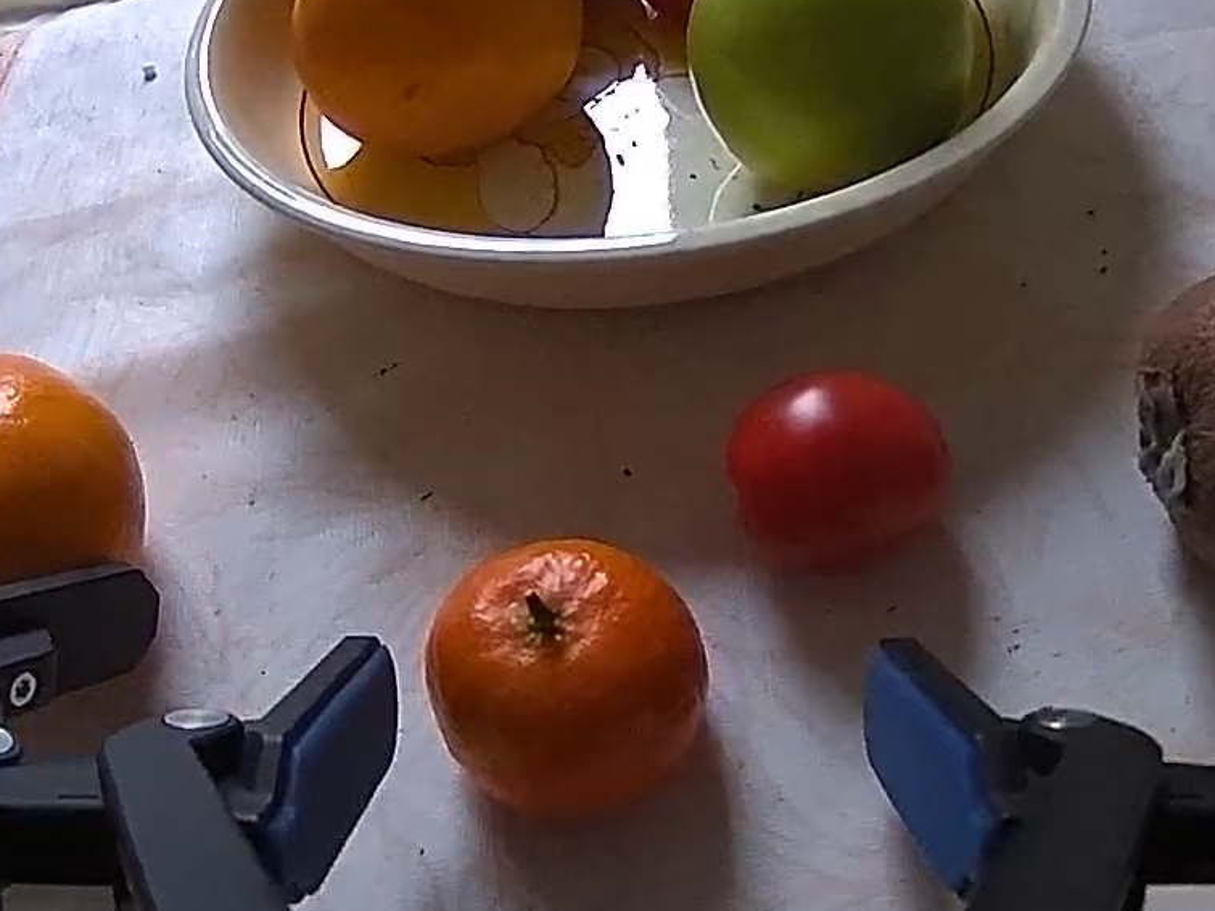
Verify: width of the mandarin > 2 cm?
A) Yes
B) No

A) Yes

Camera-to-mandarin range?
A) 23.6 cm
B) 9.6 cm
C) 15.0 cm
D) 6.1 cm

C) 15.0 cm

